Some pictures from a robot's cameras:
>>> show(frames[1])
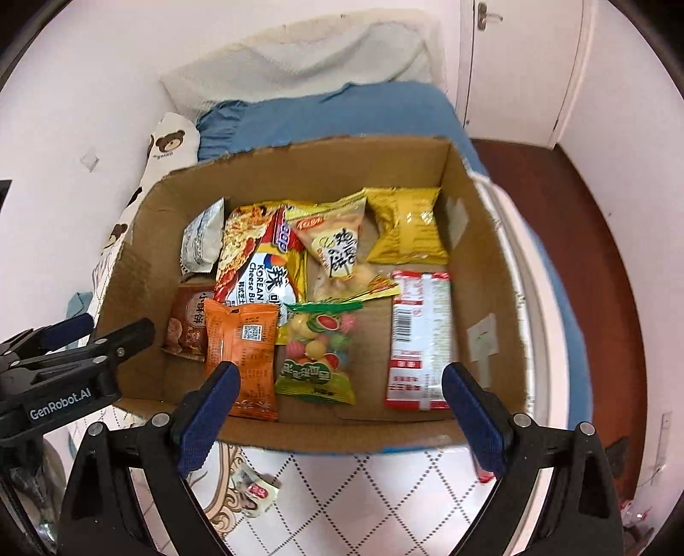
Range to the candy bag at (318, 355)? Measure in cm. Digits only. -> 21.3
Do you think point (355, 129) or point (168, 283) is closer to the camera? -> point (168, 283)
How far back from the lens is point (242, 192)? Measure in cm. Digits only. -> 27.3
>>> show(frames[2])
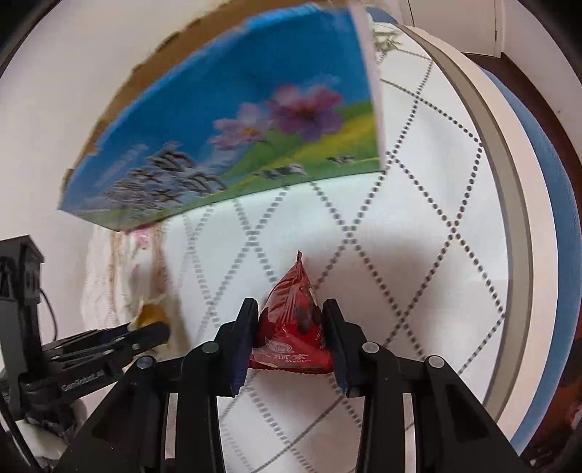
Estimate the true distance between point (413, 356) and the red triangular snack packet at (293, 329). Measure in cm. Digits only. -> 7.2
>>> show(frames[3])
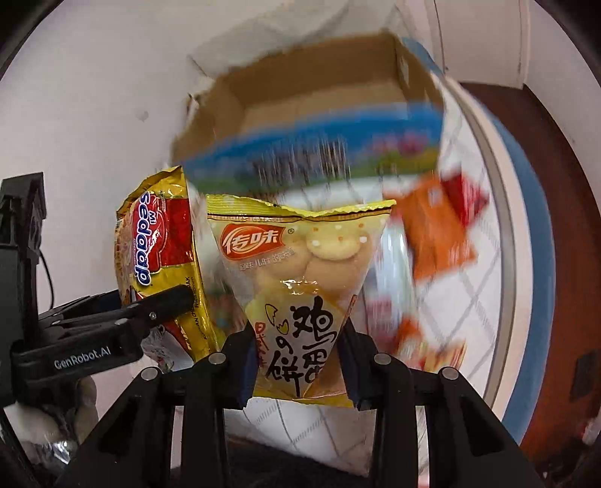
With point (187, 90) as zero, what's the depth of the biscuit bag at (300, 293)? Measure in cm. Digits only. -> -112.1
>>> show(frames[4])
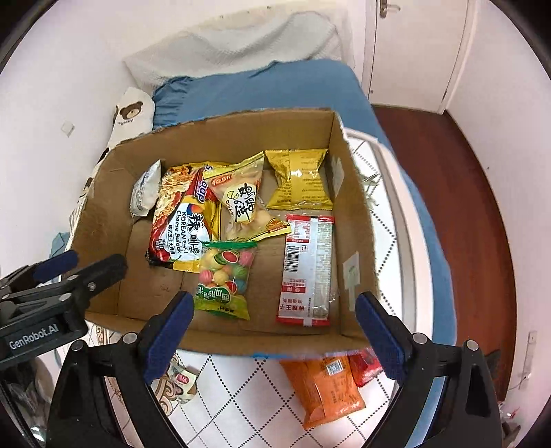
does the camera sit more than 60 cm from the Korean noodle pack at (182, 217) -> no
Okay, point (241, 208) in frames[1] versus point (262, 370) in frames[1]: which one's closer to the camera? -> point (262, 370) in frames[1]
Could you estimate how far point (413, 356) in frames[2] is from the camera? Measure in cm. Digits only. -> 9.9
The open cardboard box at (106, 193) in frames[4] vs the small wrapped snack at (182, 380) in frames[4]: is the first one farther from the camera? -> yes
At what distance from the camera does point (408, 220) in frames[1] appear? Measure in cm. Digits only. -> 24.1
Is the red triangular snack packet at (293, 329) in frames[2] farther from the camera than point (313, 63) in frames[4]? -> no
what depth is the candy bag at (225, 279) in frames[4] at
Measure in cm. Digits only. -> 22.7
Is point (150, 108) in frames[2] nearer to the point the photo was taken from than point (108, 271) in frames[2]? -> yes
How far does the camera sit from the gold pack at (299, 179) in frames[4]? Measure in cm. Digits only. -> 25.0
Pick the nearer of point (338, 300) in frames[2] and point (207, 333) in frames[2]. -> point (338, 300) in frames[2]
